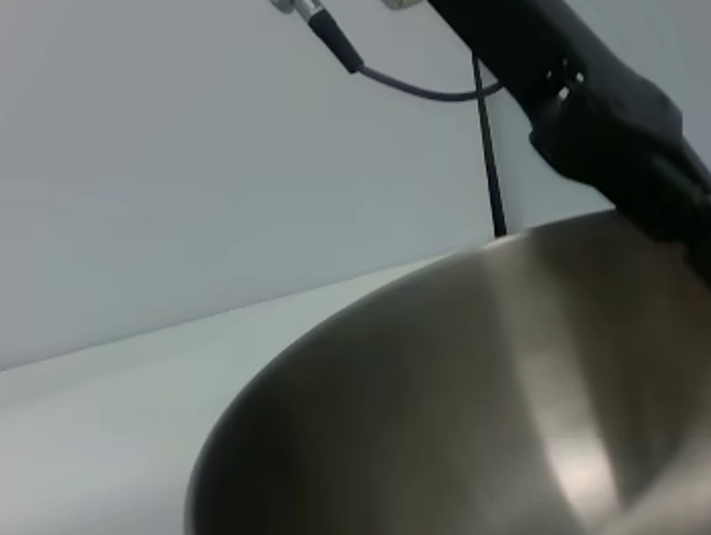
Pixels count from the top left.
(1) Which of the surface at [418, 148] and the surface at [669, 438] is at the greater distance from the camera?
[a] the surface at [418, 148] [b] the surface at [669, 438]
Solution: [a]
(2) Not the pixel distance, the real one: how far is the surface at [235, 386] from the surface at [669, 438]?
[a] 20 centimeters [b] 36 centimeters
Solution: [b]
(3) the depth at the surface at [572, 250]?
[a] 41 centimeters [b] 20 centimeters [c] 60 centimeters [d] 29 centimeters
Solution: [a]
(4) What's the range from the camera to the surface at [258, 264]?
[a] 21 centimeters [b] 43 centimeters [c] 189 centimeters [d] 91 centimeters
Solution: [d]
